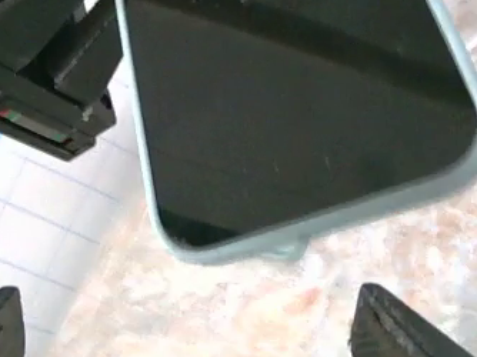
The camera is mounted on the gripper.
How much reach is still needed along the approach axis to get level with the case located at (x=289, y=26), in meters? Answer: Something like 0.052 m.
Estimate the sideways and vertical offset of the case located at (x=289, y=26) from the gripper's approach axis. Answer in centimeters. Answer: It's 2.2 cm right and 3.5 cm up in the gripper's frame.
